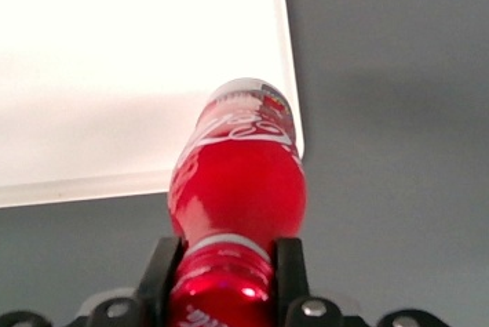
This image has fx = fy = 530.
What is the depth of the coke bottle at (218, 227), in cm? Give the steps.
True size ≈ 4.2 cm
Endpoints: (173, 227), (297, 229)
Size in pixels = √((297 − 173)² + (229 − 227)²) = 124 px
Depth = focal length × true size / size in pixels = 530 × 4.2 / 124 = 18.0 cm
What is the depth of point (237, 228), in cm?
16.2
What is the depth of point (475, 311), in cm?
52.6
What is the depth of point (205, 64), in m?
0.46
